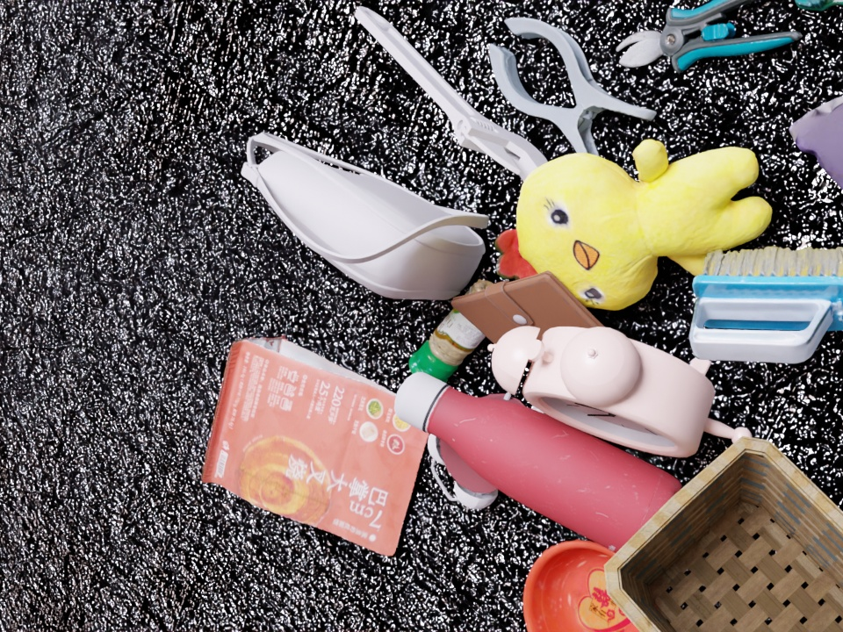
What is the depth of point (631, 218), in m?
0.565
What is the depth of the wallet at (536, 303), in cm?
66.0
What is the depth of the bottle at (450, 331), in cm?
73.5
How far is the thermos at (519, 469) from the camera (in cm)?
64.4
